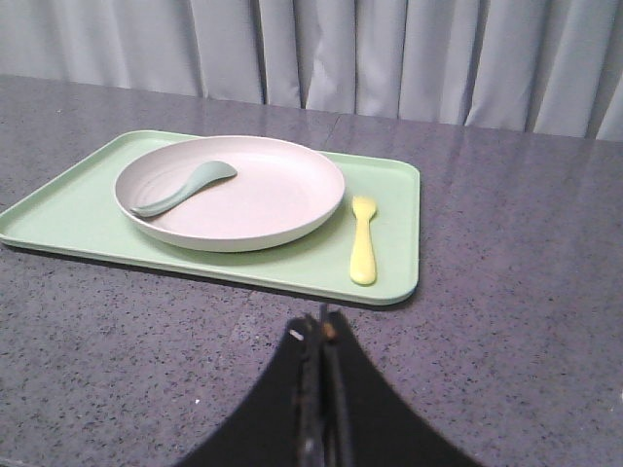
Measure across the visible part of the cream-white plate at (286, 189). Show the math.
Physical size ≈ 21.5 cm
Edges: (114, 194), (343, 194)
Size in the image = 343 - 114 = 229 px
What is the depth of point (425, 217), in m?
0.50
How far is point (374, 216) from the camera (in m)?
0.49
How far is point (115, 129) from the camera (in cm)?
66.9
